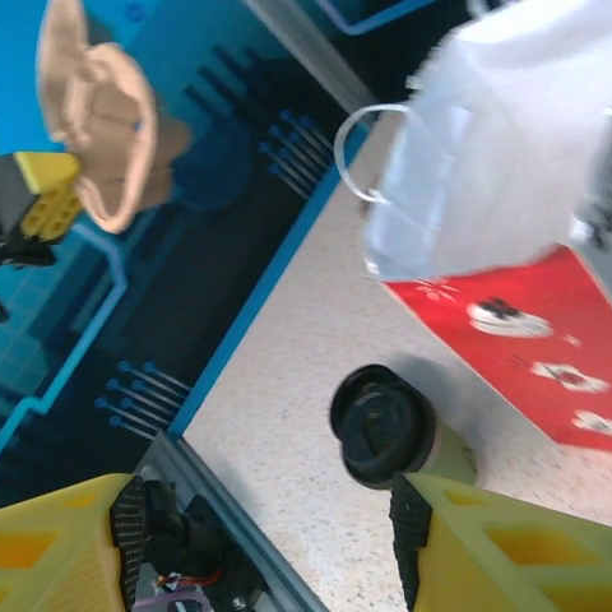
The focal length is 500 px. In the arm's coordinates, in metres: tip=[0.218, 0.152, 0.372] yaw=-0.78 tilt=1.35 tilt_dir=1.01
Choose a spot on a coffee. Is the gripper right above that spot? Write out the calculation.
Coffee: at (381, 427)
Spot straight below the gripper: right of the image
Gap right in the image ≈ -0.113 m
Gap up in the image ≈ 0.181 m
Image right, in the arm's axes = (cos(yaw), sin(yaw)) = (cos(-0.78), sin(-0.78)) = (0.711, -0.703)
Image up, in the arm's axes = (-sin(yaw), cos(yaw)) = (0.703, 0.711)
Move = gap right × image right + gap up × image up = -0.113 × (0.711, -0.703) + 0.181 × (0.703, 0.711) = (0.047, 0.208) m
New position = tip + move = (0.218, 0.152) + (0.047, 0.208) = (0.265, 0.360) m
Length of the move = √(0.047² + 0.208²) = 0.213 m
Lined up (within 0.02 m)? 0.213 ≥ 0.02, so no
